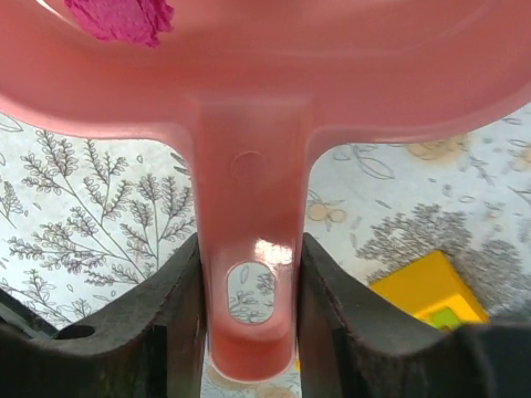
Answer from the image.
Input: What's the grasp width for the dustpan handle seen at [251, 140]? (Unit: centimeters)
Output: 2.5cm.
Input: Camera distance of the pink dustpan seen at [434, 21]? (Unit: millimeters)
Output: 120mm.
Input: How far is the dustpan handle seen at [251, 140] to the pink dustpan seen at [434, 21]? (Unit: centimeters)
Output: 5.6cm.
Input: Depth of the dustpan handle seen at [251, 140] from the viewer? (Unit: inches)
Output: 4.3in.
